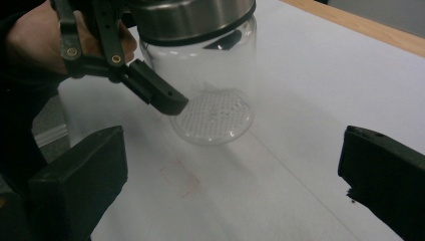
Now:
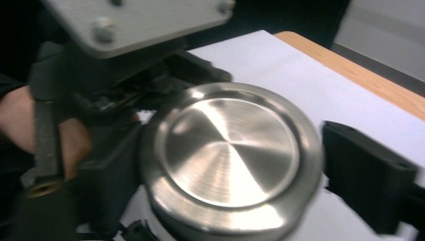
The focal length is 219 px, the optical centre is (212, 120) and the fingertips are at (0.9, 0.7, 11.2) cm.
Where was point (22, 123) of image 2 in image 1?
[36, 33]
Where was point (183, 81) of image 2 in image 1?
out of view
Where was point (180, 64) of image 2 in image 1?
out of view
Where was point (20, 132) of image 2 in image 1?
[36, 41]
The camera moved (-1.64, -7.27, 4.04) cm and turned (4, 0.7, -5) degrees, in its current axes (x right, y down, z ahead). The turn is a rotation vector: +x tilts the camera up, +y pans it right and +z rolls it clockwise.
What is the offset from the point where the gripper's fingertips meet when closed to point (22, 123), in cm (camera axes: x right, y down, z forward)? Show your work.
In image 1: (36, 33)
Lens distortion: small
Corrected for the turn = (36, 33) rotated by (-4, -0.7, 5) degrees = (44, 35)
Shift in y = 35 - 123 = -88 px
Pixels from centre = 35 - 120 = -85 px
Depth = (focal length * move down - pixels from centre * move ahead) / shift = (219 * (-7.27) - (-85) * 4.04) / (-88) = (-1592.13 - (-343.4)) / (-88) = -1248.73 / (-88) = 14.2 cm
Right of the camera: about -12.5 cm
Down from the camera: about 0.2 cm
Offset = (right, down, depth) - fingertips = (-12.5, 0.2, 14.2) - (0.9, 0.7, 11.2) = (-13.4, -0.5, 3.0) cm
Between the fingers? no
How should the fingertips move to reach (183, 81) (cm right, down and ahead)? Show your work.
In image 1: out of view, so can't triangulate
Depth: about 13.5 cm
Right of the camera = (x - centre x) * depth / focal length = (183 - 212) * 13.5 / 219 = -1.8 cm
Down from the camera = (y - centre y) * depth / focal length = (81 - 120) * 13.5 / 219 = -2.4 cm
Offset = (right, down, depth) - fingertips = (-1.8, -2.4, 13.5) - (0.9, 0.7, 11.2) = (-2.7, -3.1, 2.3) cm
Between the fingers? no
